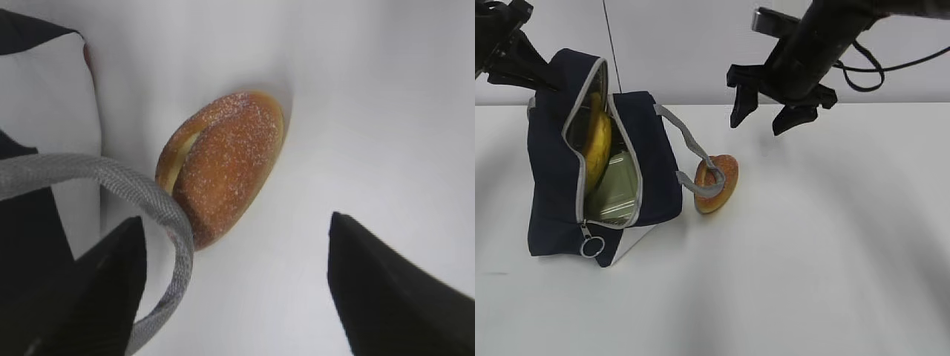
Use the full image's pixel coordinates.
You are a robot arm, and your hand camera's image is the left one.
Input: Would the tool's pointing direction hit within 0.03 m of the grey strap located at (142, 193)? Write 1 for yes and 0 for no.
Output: 0
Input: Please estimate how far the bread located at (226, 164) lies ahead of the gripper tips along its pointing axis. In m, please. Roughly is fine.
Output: around 0.09 m
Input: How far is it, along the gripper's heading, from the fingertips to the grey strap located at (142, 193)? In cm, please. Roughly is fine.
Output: around 6 cm
